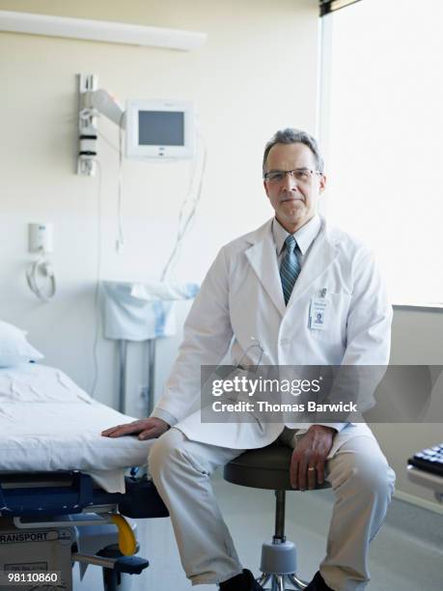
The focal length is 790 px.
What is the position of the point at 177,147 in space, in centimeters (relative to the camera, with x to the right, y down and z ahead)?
(-19, -64, 342)

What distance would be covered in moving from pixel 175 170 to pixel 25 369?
128cm

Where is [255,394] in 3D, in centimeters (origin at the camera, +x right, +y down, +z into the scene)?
(10, 28, 223)

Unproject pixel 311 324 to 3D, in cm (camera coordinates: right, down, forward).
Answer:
(25, 8, 216)

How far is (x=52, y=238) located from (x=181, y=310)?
2.31ft

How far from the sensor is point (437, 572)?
2.55 meters

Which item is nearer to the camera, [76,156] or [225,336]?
[225,336]

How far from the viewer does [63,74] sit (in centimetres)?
354

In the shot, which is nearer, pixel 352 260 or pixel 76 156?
pixel 352 260

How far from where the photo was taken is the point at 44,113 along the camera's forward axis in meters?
3.53

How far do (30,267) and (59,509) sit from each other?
180cm

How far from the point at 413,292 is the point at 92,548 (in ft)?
5.96

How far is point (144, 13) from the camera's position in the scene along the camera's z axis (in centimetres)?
362

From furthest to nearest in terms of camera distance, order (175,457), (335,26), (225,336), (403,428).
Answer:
(335,26) > (403,428) > (225,336) > (175,457)

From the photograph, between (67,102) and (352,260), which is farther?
(67,102)

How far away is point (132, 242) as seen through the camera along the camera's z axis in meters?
3.69

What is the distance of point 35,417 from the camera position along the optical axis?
2260 mm

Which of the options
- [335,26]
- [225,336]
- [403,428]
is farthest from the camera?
[335,26]

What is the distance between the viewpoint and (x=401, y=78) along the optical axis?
11.3ft

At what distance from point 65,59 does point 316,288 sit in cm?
195

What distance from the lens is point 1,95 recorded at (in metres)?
3.47

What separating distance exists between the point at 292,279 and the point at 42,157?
1722 mm

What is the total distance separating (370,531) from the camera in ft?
5.98
